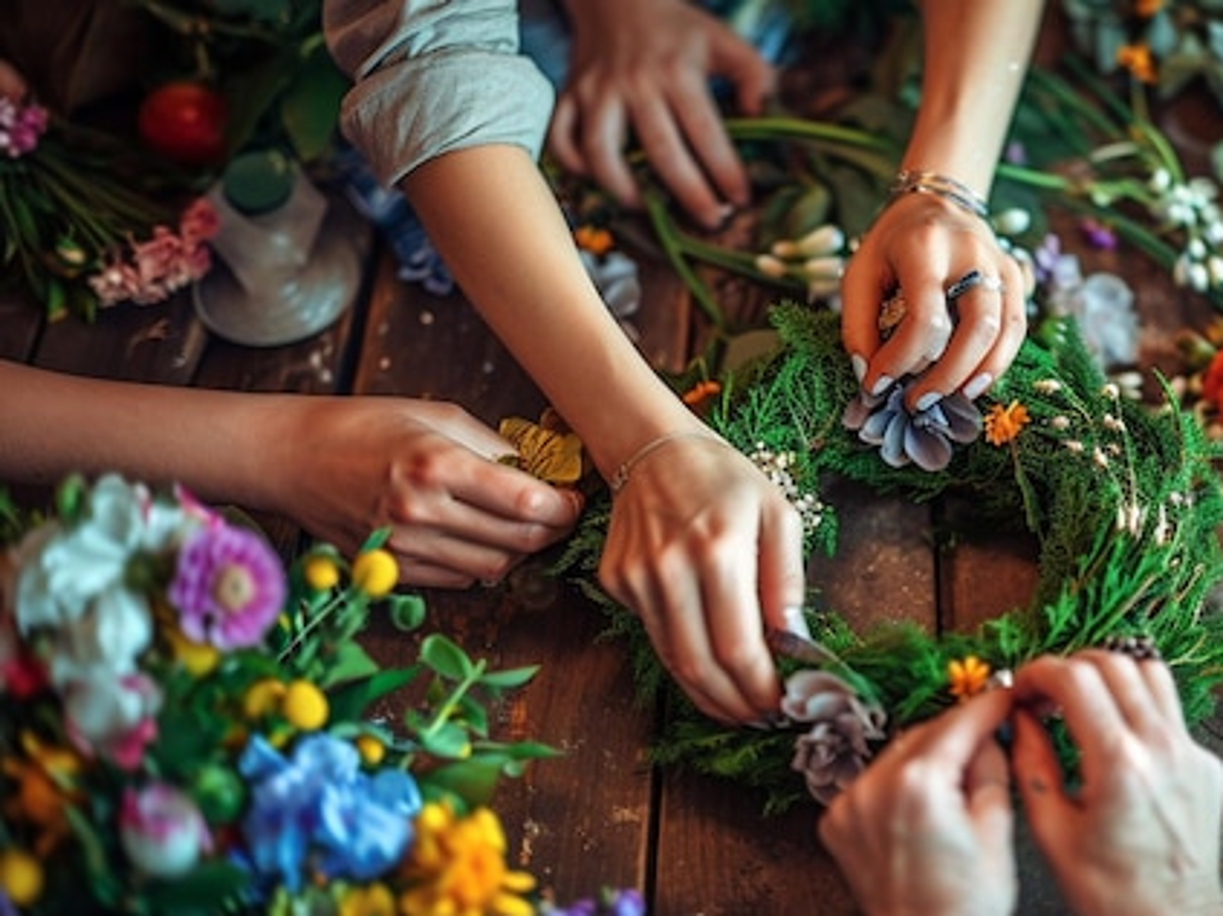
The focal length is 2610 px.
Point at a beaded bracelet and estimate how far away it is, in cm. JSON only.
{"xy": [646, 452], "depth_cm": 122.1}
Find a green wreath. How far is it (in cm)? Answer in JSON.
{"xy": [1027, 475], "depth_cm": 128.6}
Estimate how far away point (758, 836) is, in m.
1.229
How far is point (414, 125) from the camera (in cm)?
127.7
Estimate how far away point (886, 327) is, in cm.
127.9
